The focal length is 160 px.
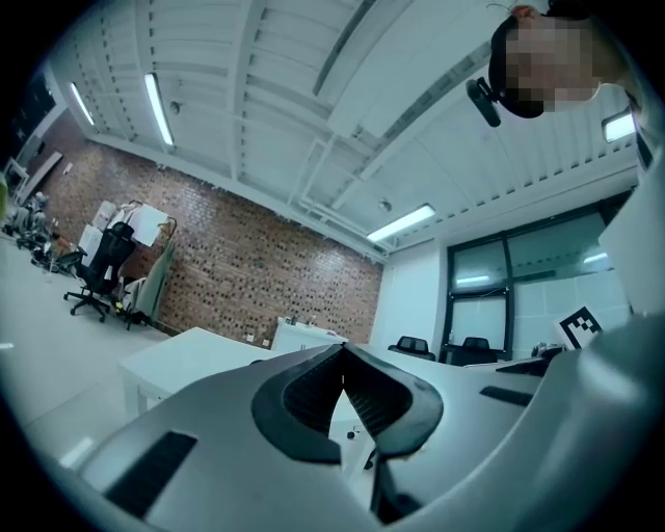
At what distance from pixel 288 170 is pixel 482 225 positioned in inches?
119.82

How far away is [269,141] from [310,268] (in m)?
2.017

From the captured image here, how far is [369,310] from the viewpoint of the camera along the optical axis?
119.44 inches

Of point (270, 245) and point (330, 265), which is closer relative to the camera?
point (270, 245)

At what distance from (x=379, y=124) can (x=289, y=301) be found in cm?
249.0

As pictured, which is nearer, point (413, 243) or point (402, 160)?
point (402, 160)

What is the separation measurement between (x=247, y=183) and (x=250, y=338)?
8.460 feet

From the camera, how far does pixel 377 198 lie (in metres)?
2.318

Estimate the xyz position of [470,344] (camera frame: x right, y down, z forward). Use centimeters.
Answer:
(158.8, 96.1, 146.3)

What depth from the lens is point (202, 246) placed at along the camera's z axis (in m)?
1.887

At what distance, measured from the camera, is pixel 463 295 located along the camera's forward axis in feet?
6.415

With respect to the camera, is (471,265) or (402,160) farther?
(471,265)

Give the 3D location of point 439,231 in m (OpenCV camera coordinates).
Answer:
(1.664, -0.574, 2.345)

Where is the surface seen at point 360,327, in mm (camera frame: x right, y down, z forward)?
(396, 1187, 2860)

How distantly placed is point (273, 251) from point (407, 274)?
2345 millimetres

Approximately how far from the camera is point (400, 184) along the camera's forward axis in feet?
6.376

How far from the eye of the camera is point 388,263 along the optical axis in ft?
10.957

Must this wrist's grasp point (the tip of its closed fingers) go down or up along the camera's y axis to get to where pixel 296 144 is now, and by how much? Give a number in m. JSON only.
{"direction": "up", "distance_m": 1.622}

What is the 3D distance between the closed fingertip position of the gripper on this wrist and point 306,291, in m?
2.508

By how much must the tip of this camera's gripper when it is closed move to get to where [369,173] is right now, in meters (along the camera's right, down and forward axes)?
(0.360, -1.186, 1.635)

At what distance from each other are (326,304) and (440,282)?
1858 millimetres

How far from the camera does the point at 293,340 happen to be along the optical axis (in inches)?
73.55

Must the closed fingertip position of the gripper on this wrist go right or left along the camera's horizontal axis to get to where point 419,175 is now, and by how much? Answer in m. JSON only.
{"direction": "right", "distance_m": 1.007}

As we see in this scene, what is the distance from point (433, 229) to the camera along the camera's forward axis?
8.040ft

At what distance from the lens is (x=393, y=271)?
10.130ft
